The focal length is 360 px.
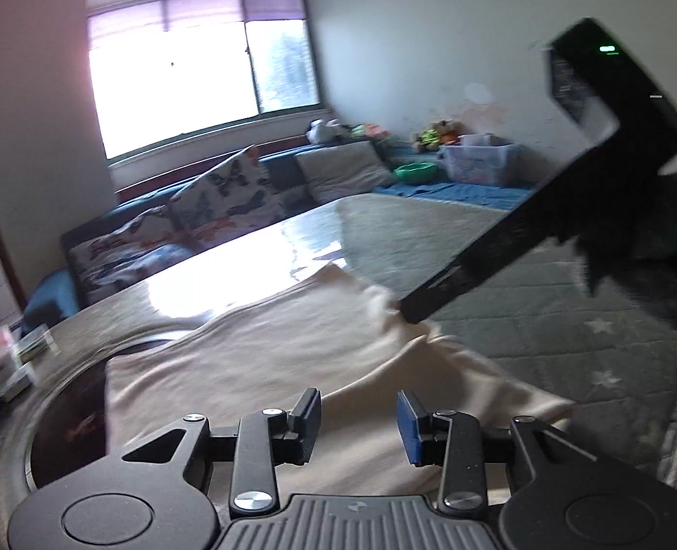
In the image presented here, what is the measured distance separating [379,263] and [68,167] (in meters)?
2.059

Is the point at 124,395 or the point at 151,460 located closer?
the point at 151,460

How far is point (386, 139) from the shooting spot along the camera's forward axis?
2712 millimetres

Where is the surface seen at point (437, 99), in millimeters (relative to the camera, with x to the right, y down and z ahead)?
(681, -1267, 2285)

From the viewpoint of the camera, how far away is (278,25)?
2770 millimetres

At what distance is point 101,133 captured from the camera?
1.657m

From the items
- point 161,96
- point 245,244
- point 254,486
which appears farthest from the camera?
point 161,96

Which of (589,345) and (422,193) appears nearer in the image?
(589,345)

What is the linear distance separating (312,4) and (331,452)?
3.759 metres

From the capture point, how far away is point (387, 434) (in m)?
0.183

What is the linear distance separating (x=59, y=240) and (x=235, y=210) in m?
1.080

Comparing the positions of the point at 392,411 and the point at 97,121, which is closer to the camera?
the point at 392,411

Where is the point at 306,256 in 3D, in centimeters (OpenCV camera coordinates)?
(-4.5, -2.5, 49.9)

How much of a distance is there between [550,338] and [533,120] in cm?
209.7

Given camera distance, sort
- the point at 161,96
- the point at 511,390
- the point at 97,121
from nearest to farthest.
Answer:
the point at 511,390
the point at 97,121
the point at 161,96

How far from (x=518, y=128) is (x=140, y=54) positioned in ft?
9.333

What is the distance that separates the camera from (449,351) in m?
0.220

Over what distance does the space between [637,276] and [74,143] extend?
91.76 inches

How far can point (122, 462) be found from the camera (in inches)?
2.41

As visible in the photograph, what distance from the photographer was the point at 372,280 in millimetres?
392

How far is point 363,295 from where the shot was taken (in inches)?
13.81

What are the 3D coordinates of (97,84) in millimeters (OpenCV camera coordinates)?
(-1884, -1528, 2032)

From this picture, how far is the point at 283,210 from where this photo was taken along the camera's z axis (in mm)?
2126
